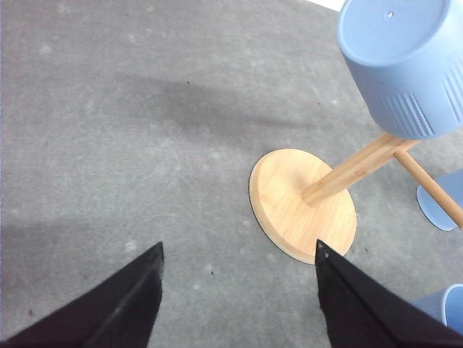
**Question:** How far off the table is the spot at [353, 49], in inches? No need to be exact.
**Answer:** Relative to the table, the height of the spot at [353, 49] is 9 inches.

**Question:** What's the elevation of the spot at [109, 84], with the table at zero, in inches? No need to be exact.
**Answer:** Measured up from the table, the spot at [109, 84] is at 0 inches.

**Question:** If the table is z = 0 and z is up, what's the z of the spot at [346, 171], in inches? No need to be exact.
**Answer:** Relative to the table, the height of the spot at [346, 171] is 3 inches.

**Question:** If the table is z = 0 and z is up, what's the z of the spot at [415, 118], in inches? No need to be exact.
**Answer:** Measured up from the table, the spot at [415, 118] is at 8 inches.

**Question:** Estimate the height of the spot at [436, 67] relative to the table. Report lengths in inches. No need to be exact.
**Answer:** Relative to the table, the height of the spot at [436, 67] is 9 inches.

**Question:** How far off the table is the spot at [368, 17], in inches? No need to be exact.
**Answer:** The spot at [368, 17] is 9 inches above the table.

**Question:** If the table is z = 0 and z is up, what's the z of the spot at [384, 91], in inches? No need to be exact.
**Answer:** Measured up from the table, the spot at [384, 91] is at 8 inches.

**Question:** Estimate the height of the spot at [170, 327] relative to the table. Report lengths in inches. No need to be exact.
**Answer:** Measured up from the table, the spot at [170, 327] is at 0 inches.

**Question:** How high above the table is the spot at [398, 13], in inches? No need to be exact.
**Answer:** Relative to the table, the height of the spot at [398, 13] is 10 inches.

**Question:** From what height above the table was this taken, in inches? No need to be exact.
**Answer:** The lens's height over the table is 12 inches.

